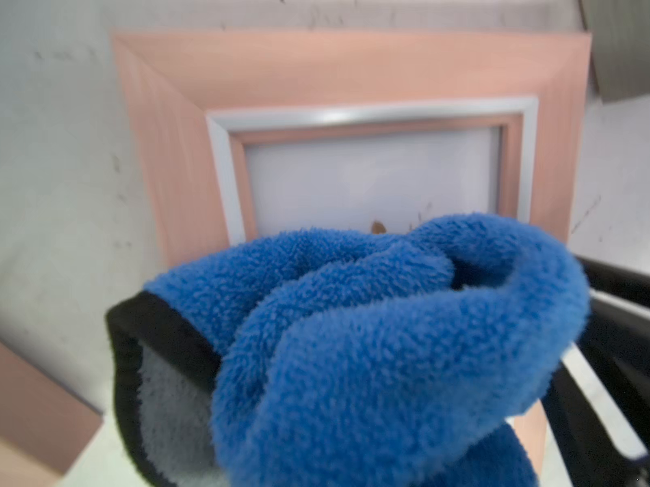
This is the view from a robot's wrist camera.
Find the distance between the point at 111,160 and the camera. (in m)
0.090 meters

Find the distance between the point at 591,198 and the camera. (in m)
0.120 meters

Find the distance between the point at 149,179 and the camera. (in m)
0.091 meters

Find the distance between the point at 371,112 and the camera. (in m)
0.095 meters

